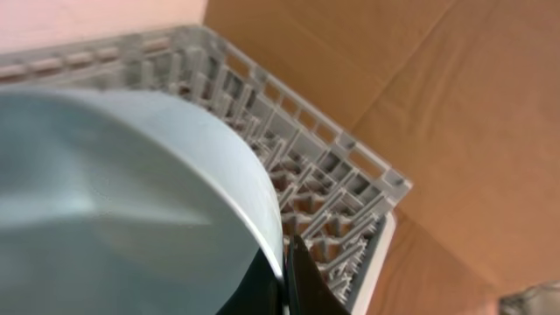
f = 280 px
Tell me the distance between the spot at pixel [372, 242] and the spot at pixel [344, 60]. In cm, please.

The segment joining the spot at pixel [372, 242] and the spot at pixel [344, 60] has a length of 30.5 cm.

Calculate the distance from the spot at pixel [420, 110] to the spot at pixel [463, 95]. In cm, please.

In the real scene, the spot at pixel [420, 110] and the spot at pixel [463, 95] are separated by 6.2 cm, point to point.

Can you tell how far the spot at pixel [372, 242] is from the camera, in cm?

The spot at pixel [372, 242] appears at a camera distance of 44.2 cm.

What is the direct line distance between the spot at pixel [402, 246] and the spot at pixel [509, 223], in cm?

From the spot at pixel [402, 246] to the spot at pixel [509, 223] it is 17.0 cm.

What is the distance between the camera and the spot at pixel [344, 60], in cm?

The depth at the spot at pixel [344, 60] is 48.8 cm.

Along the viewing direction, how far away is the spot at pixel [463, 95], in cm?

The camera sees the spot at pixel [463, 95] at a depth of 41.7 cm.

